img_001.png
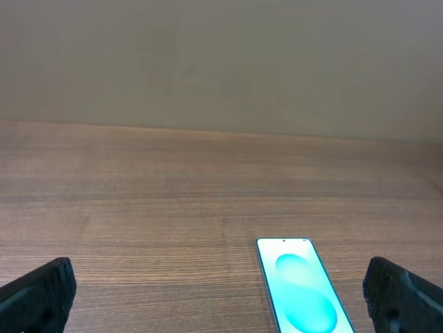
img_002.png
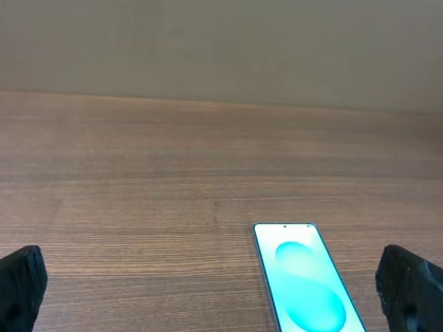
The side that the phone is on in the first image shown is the right.
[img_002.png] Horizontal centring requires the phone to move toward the left.
